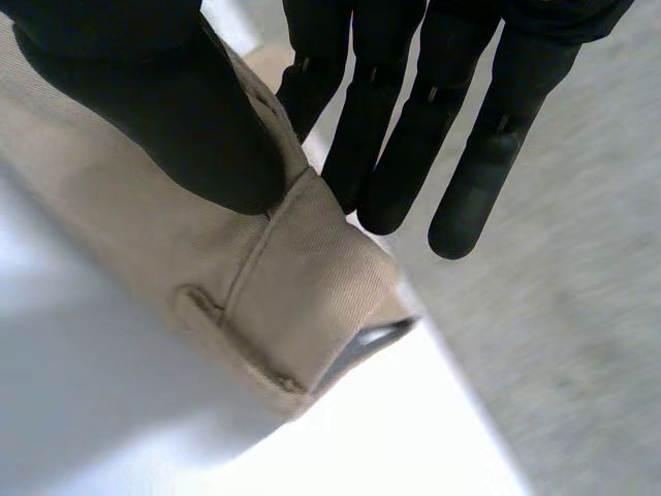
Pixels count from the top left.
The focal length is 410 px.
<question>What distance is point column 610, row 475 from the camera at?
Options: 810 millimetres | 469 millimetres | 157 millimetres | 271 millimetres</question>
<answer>469 millimetres</answer>
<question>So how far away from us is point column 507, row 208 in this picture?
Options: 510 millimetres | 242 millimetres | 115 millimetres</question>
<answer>510 millimetres</answer>
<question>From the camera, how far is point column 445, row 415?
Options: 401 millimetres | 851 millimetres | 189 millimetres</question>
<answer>401 millimetres</answer>
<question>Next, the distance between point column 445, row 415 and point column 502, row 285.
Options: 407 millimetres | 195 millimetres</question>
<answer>195 millimetres</answer>
